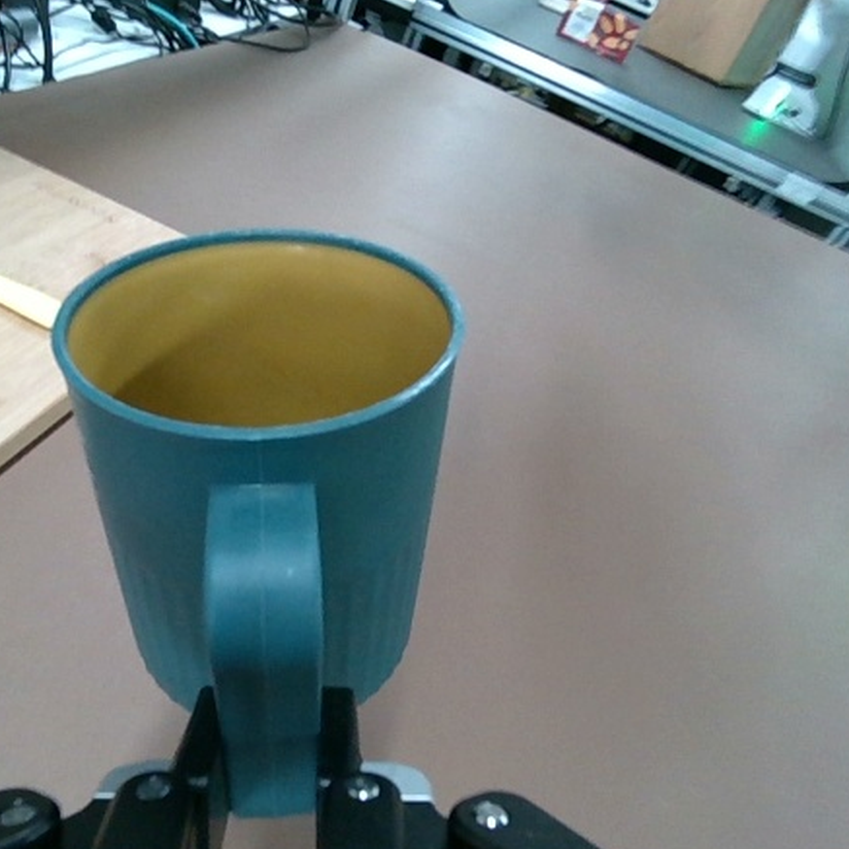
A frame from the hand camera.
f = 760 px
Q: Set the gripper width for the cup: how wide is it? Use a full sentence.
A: A gripper closing on the cup needs an opening of about 6.6 centimeters.
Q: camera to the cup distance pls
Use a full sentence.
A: Relative to the camera, the cup sits at a depth of 19.0 centimeters.
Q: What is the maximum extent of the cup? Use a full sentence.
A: Based on the photo, the length of the cup is estimated at 11.1 centimeters.
